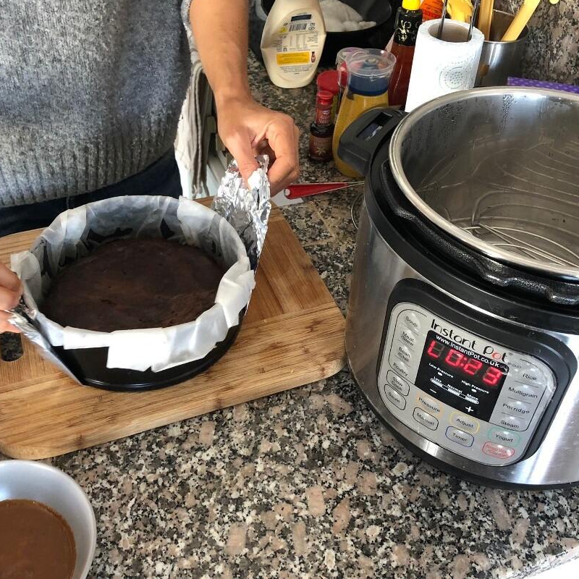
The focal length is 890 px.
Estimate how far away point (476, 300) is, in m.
0.727
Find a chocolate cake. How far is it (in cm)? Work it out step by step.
Location: (134, 286)
Endpoints: (42, 302), (221, 274)
Apparent size = √((221 − 42)² + (302 − 274)²) = 181 px
Real size ≈ 19.5 cm
Depth = focal length × real size ÷ apparent size = 890 × 19.5 ÷ 181 = 95.9 cm
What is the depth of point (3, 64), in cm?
102.1
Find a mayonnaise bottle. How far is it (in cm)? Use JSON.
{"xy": [294, 24], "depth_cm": 135.6}
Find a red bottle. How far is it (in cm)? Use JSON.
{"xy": [404, 45], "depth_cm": 119.8}
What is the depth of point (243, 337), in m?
0.981
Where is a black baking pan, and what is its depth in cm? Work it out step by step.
Location: (137, 379)
Endpoints: (72, 372), (231, 346)
Apparent size = √((231 − 72)² + (372 − 346)²) = 161 px
Real size ≈ 16.2 cm
Depth = focal length × real size ÷ apparent size = 890 × 16.2 ÷ 161 = 89.6 cm
